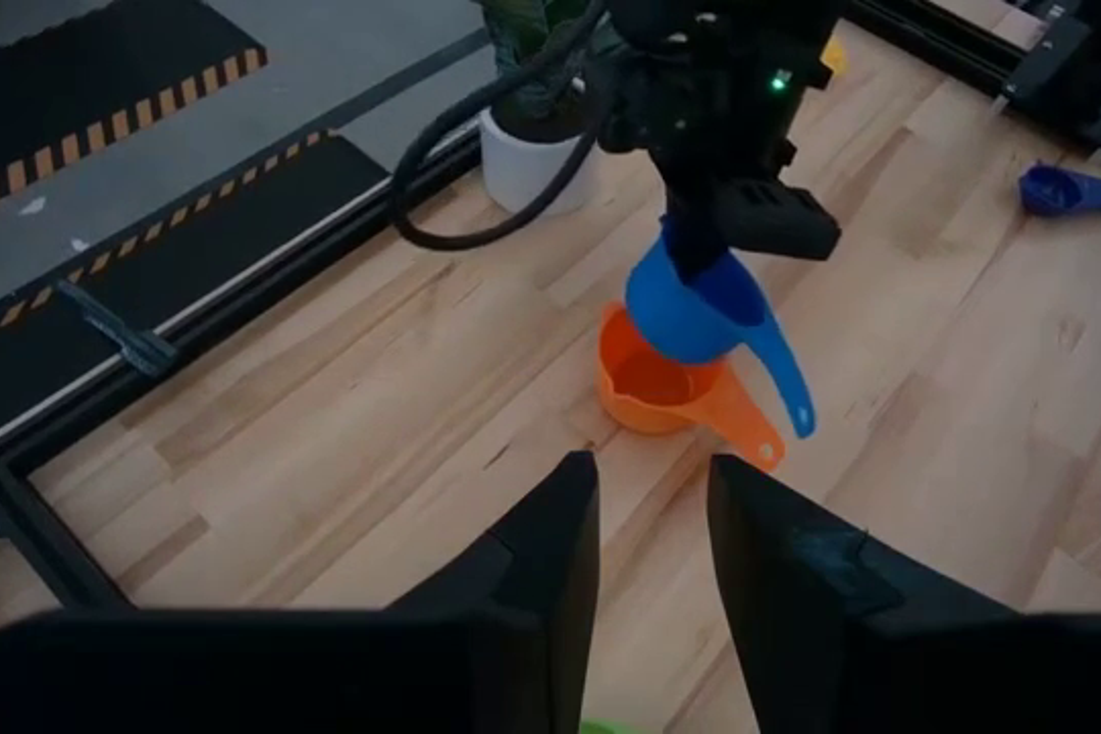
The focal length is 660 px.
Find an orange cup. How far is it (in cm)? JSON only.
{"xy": [663, 396], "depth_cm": 43.3}
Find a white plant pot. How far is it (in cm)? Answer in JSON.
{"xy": [522, 164], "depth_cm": 49.9}
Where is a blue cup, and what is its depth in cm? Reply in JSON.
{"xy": [700, 317], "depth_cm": 35.0}
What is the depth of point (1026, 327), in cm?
54.1
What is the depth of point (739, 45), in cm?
30.1
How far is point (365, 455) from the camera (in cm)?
43.3
